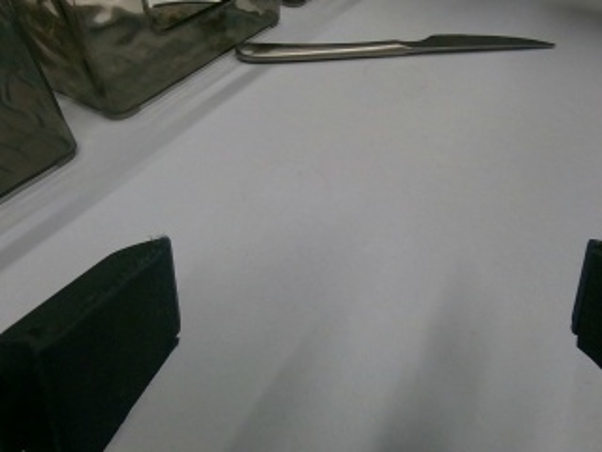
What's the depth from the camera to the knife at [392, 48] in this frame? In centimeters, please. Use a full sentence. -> From the lens, the knife at [392, 48] is about 26.7 cm away.
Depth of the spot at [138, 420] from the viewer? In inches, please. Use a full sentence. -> The spot at [138, 420] lies at roughly 5.0 in from the camera.
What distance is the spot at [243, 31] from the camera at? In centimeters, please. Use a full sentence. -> Relative to the camera, the spot at [243, 31] sits at a depth of 26.4 cm.
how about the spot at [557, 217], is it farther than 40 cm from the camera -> no
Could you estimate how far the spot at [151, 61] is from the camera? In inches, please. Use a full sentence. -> The range from the camera to the spot at [151, 61] is 8.4 in.
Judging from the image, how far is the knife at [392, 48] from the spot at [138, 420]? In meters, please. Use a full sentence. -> Between the knife at [392, 48] and the spot at [138, 420], the distance is 0.251 m.
